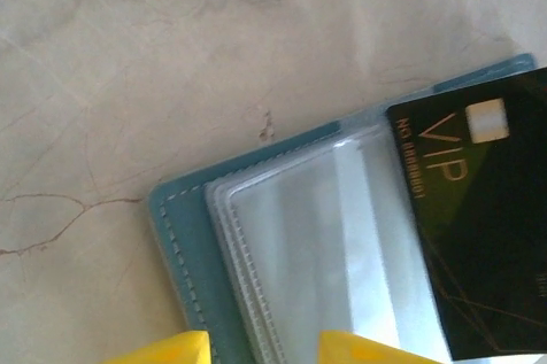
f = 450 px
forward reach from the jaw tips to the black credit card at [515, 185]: 4.1 cm
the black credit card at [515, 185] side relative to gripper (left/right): right
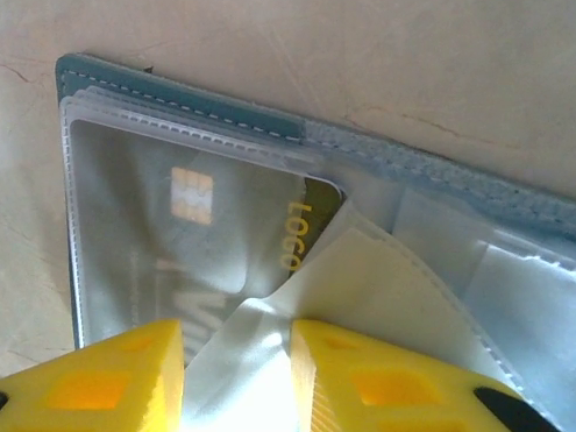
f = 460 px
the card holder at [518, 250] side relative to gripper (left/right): right
